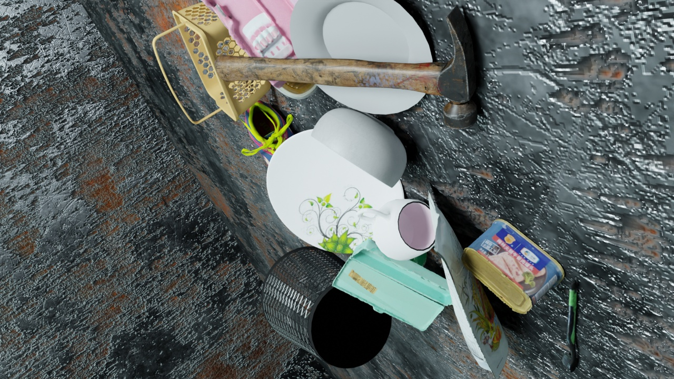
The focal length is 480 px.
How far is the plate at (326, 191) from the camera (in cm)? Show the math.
Endpoints: (267, 169), (371, 231)
Actual size ≈ 19.7 cm
Apparent size = sqrt((371 - 267)^2 + (231 - 169)^2) = 121 px
Distance from the camera = focal length * actual size / apparent size = 480 * 19.7 / 121 = 78.1 cm
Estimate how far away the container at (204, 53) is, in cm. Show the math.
Endpoints: (172, 12), (248, 109)
Actual size ≈ 21.8 cm
Apparent size = sqrt((248 - 172)^2 + (109 - 12)^2) = 123 px
Distance from the camera = focal length * actual size / apparent size = 480 * 21.8 / 123 = 85.1 cm
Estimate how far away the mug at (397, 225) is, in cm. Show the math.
Endpoints: (359, 216), (432, 216)
Actual size ≈ 10.7 cm
Apparent size = 432 - 359 = 73 px
Distance from the camera = focal length * actual size / apparent size = 480 * 10.7 / 73 = 70.4 cm
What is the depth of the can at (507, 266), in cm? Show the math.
Endpoints: (479, 236), (544, 294)
Actual size ≈ 10.2 cm
Apparent size = sqrt((544 - 479)^2 + (294 - 236)^2) = 87 px
Distance from the camera = focal length * actual size / apparent size = 480 * 10.2 / 87 = 56.3 cm
